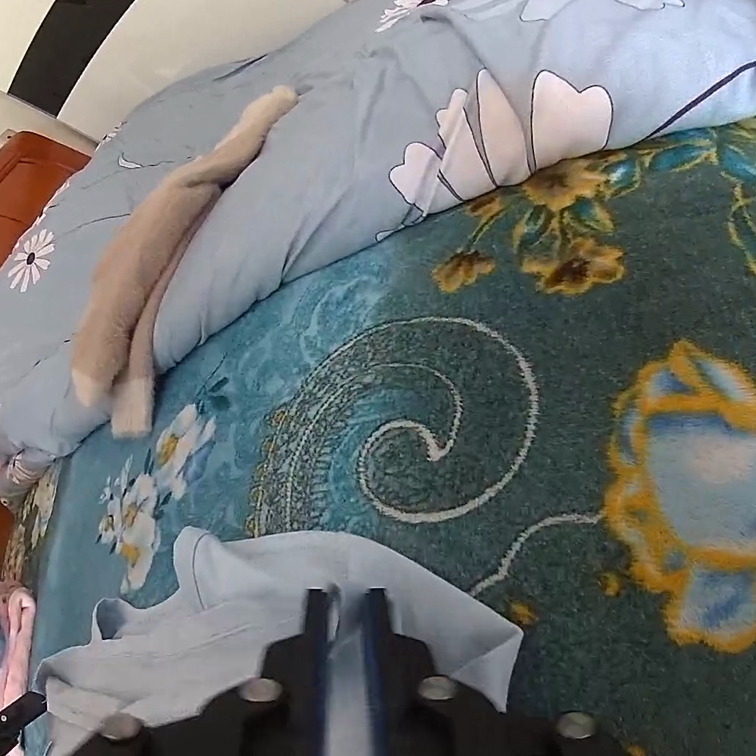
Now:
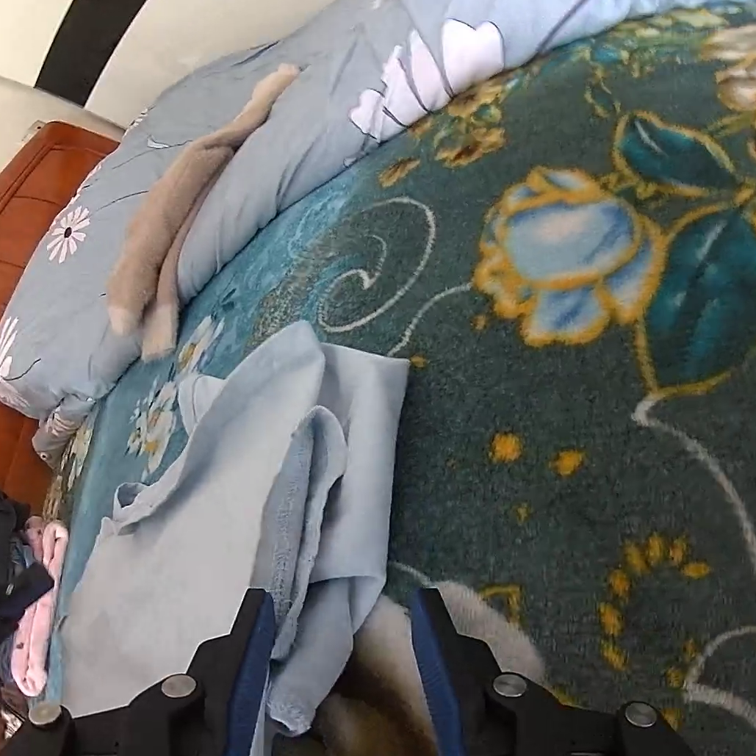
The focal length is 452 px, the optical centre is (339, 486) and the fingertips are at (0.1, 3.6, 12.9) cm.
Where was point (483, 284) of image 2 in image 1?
[617, 525]
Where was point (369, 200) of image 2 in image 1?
[422, 307]
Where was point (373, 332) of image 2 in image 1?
[452, 541]
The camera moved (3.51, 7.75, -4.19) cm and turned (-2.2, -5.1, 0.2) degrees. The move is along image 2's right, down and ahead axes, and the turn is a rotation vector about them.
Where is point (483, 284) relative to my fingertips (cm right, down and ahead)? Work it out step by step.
Same point in image 1: (617, 525)
Lens distortion: too large to triangulate
Estimated depth ≈ 14.2 cm
Right of the camera ≈ 5.1 cm
Down from the camera ≈ -7.1 cm
Offset = (right, down, depth) - fingertips = (5.1, -7.1, 14.2) - (0.1, 3.6, 12.9) = (5.0, -10.7, 1.3) cm
Between the fingers? no
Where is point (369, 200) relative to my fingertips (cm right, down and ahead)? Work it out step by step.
Same point in image 1: (422, 307)
Lens distortion: significant, but it mostly cancels in the depth
Without the rotation = (422, 307) rotated by (2.2, 5.1, -0.2) degrees = (465, 282)
Disparity in x = 465 - 369 = 96 px
Pixels from centre = 465 - 339 = 126 px
Depth = (focal length × move right - pixels from centre × move ahead) / disparity = (452 × 3.51 - 126 × (-4.19)) / 96 = (1586.52 - (-527.94)) / 96 = 2114.46 / 96 = 22.0 cm
Right of the camera ≈ 1.7 cm
Down from the camera ≈ -16.3 cm
Offset = (right, down, depth) - fingertips = (1.7, -16.3, 22.0) - (0.1, 3.6, 12.9) = (1.6, -19.9, 9.1) cm
Between the fingers? no
